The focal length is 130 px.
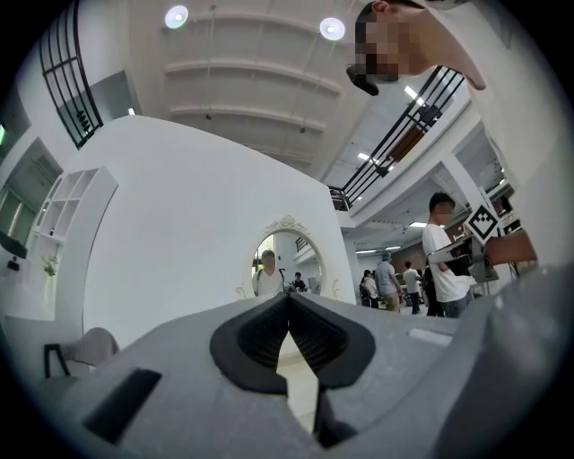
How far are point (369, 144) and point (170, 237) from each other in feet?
22.145

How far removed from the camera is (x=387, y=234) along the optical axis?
15.758 ft

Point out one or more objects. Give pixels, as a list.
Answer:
- oval mirror (283,261)

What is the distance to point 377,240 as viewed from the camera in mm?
5367

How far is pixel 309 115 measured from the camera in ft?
13.312

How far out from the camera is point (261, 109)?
12.108 ft

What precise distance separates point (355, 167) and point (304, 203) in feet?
20.593

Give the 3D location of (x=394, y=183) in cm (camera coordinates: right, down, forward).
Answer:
(217.2, -89.2, 229.5)

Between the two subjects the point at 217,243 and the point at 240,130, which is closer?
the point at 217,243

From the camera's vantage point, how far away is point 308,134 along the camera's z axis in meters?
4.661

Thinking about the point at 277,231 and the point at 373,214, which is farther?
the point at 373,214

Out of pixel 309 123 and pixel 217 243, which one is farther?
pixel 309 123

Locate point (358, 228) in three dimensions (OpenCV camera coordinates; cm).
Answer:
(199.3, 4.1, 360.1)

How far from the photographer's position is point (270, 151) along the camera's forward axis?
5.210 m

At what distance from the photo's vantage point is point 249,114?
11.756ft

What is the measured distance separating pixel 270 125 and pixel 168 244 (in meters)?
5.133

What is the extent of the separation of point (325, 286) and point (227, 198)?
0.885m

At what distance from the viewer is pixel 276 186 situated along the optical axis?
42.43 inches
